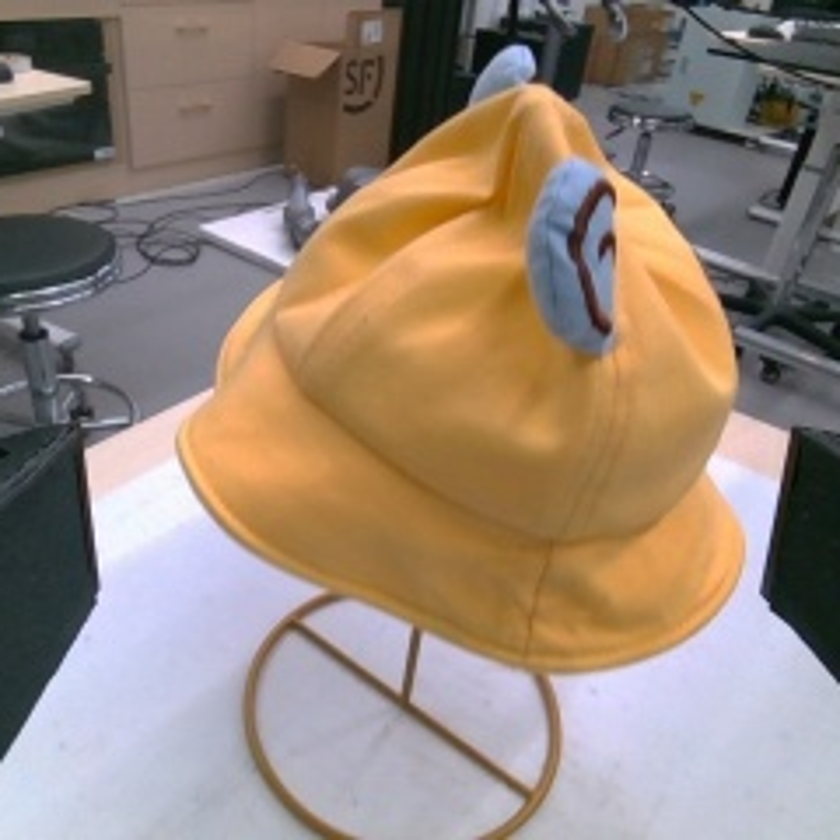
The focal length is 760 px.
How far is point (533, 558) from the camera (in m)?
0.211
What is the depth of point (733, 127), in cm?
456.6
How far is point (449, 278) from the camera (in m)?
0.214
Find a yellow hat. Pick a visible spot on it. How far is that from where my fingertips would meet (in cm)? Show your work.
Where the fingertips would meet: at (418, 469), depth ≈ 11.4 cm
Yellow hat: at (449, 439), depth ≈ 20.1 cm
Ahead = object depth - fingertip depth = 20.1 - 11.4 = 8.7 cm
Right of the fingertips ≈ 1.6 cm
Down from the fingertips ≈ -0.2 cm
Distance = √(ahead² + right² + down²) = √(8.7² + 1.6² + (-0.2)²) = 8.8 cm
